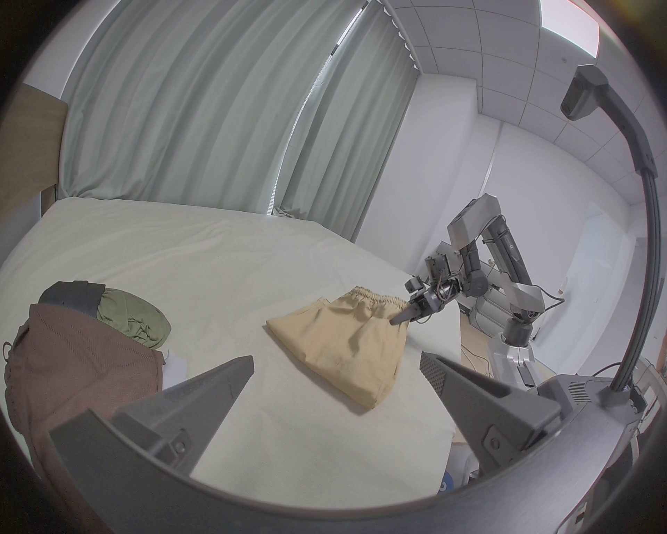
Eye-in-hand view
Report the depth value at the spot at pixel (x=267, y=196). I need it in m. Tell me briefly. Maybe 1.29 m.
Which is the far one, the spot at pixel (x=403, y=321) or the spot at pixel (x=314, y=170)? Tell me briefly. Farther: the spot at pixel (x=314, y=170)
delta depth the spot at pixel (x=385, y=245) vs the spot at pixel (x=247, y=217) in m? Tell me briefly. Just about 1.22 m.
Would you say the spot at pixel (x=234, y=170) lies more than 0.6 m from where the camera is? (yes/no) Yes
what is distance of the spot at pixel (x=468, y=184) to the camera
I need it in m. Tell me briefly. Somewhere near 2.07 m.
